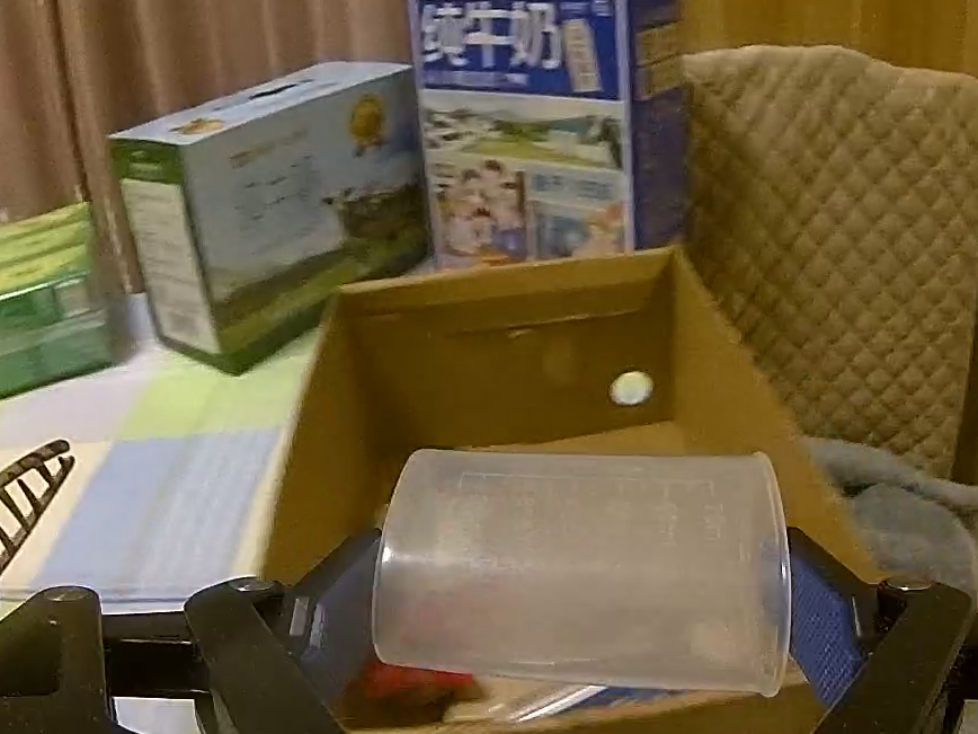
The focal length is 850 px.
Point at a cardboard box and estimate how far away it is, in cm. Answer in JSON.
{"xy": [552, 88], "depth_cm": 64.8}
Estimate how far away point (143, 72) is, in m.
1.387
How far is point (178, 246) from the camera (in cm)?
61.4
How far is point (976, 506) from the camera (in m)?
0.839
